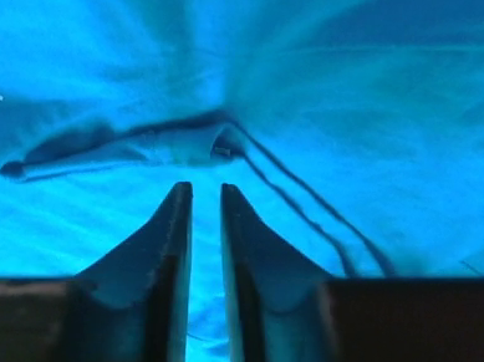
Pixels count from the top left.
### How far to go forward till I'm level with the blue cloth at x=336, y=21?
approx. 1.4 cm

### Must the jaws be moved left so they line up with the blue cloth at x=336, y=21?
no

